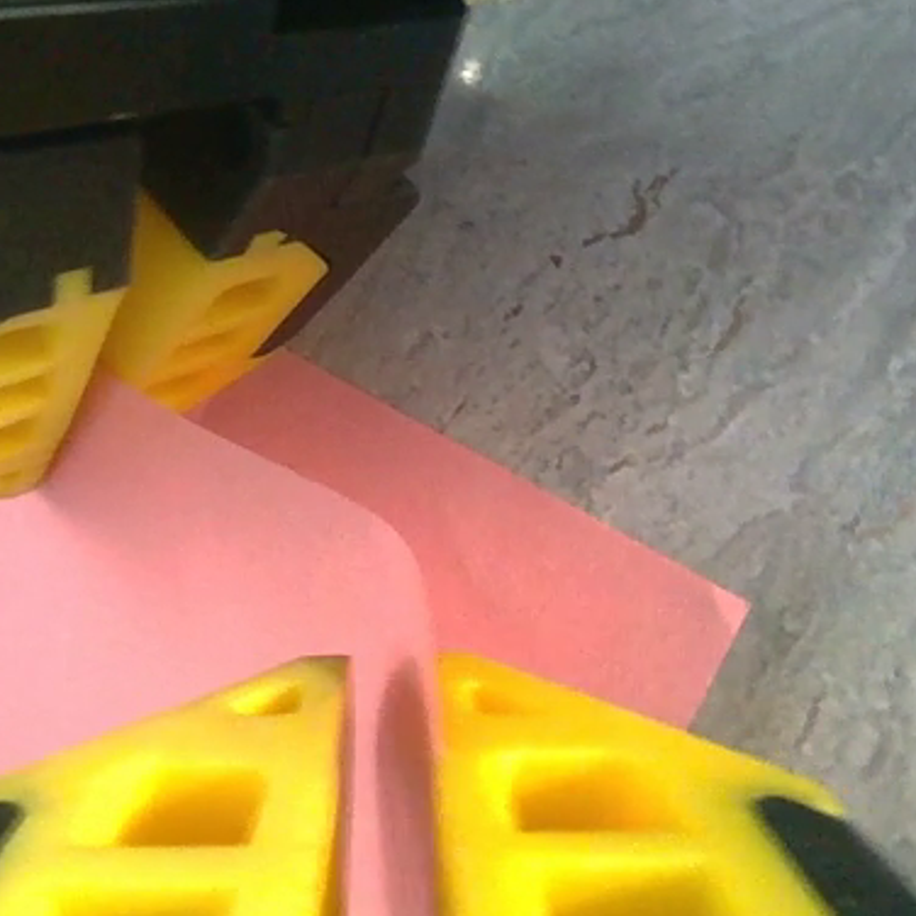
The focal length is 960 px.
The sheet @ <66, 568> is on the left or the right of the end effector?
The sheet @ <66, 568>? left.
